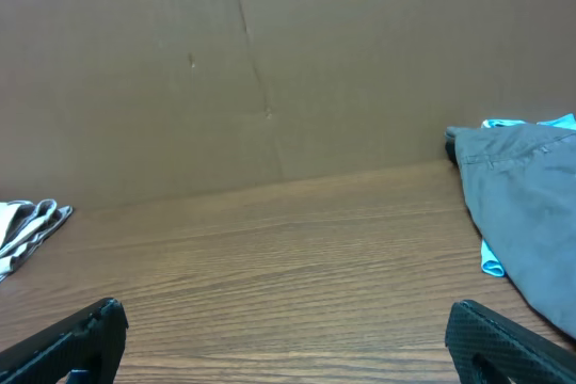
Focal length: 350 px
Along the tool's pointing axis, how far past the tip is the grey garment at pixel x=546, y=174 (mm)? -> Along where the gripper points, the separation between its tips and the grey garment at pixel x=546, y=174 is 302 mm.
So is the grey garment at pixel x=546, y=174 left of the fingers, or right of them? -> The side of the gripper that the grey garment at pixel x=546, y=174 is on is the right.
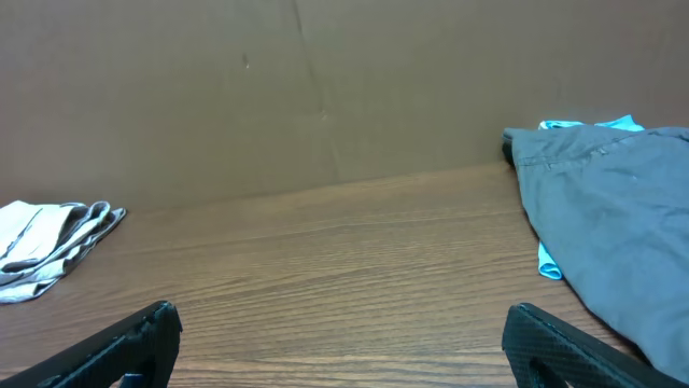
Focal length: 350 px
Along the tool's pointing axis, how far past the tip is the grey garment at pixel x=604, y=176 (mm)? -> Along where the gripper points, the separation between its tips and the grey garment at pixel x=604, y=176 is 302 mm.
So is the grey garment at pixel x=604, y=176 left of the fingers, or right of them? -> The side of the gripper that the grey garment at pixel x=604, y=176 is on is the right.
